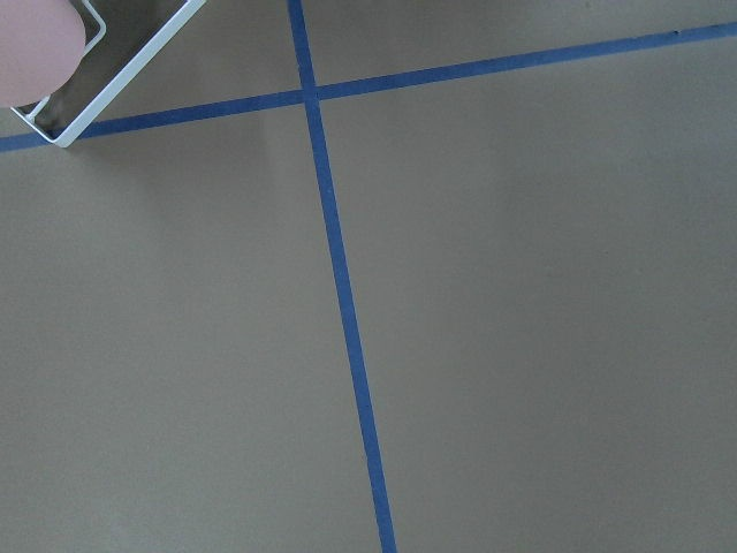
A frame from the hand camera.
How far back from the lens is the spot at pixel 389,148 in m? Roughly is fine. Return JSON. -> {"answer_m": 0.37}
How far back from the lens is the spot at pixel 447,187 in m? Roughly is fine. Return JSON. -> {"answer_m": 0.37}
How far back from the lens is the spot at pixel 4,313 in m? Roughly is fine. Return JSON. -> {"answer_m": 0.36}
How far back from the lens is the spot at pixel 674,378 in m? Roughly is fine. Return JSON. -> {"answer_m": 0.38}
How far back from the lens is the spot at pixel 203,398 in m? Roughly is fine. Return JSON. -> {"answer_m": 0.36}
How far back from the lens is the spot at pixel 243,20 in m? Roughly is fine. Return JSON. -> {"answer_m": 0.37}
